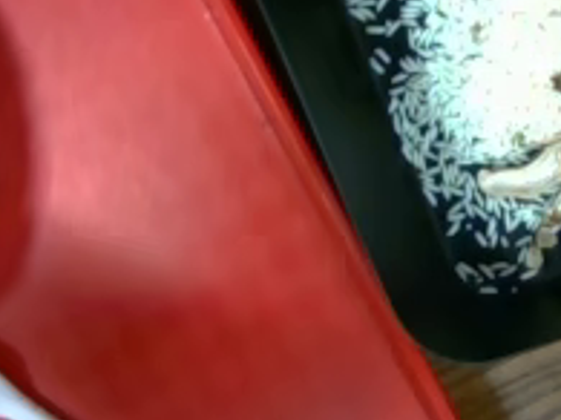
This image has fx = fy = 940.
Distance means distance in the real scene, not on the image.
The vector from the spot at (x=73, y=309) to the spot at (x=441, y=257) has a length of 5.8 in.
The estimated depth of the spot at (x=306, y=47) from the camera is 11.8 in.
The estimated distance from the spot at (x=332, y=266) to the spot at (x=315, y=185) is 1.2 in.
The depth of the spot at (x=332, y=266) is 13.3 in.
